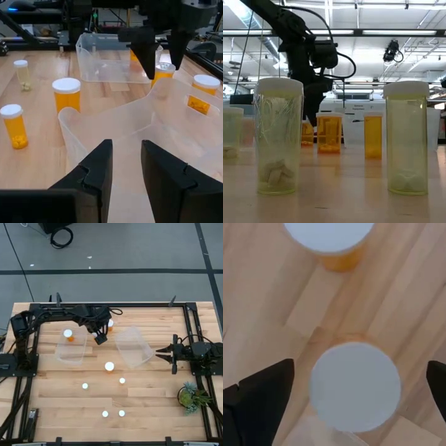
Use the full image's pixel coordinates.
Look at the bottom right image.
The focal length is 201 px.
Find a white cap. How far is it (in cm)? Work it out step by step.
Pixel: (355, 385)
Edges: (325, 421), (384, 353)
Span in pixels = √((384 - 325)² + (421 - 353)²) = 90 px
Real span ≈ 4.3 cm
Distance = focal length · real span / span in pixels = 201 · 4.3 / 90 = 9.6 cm
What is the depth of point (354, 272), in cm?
15.0
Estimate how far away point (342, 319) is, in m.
0.154
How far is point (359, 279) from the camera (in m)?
0.150
